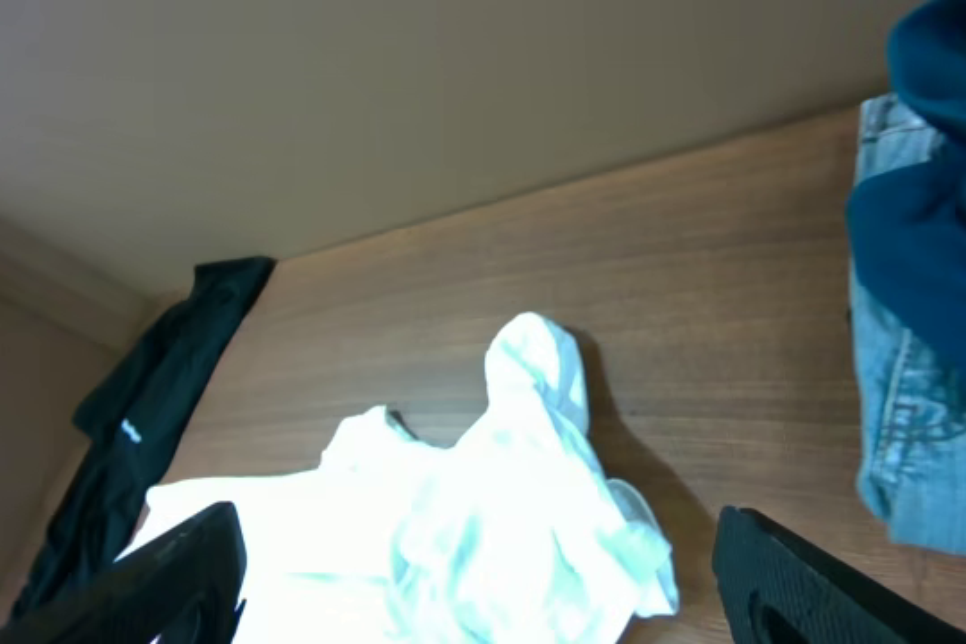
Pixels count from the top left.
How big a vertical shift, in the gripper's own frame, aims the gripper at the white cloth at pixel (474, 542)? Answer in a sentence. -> From the hand camera's perspective, the white cloth is offset from the gripper centerline by 20.1 centimetres down.
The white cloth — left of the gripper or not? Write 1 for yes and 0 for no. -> 1
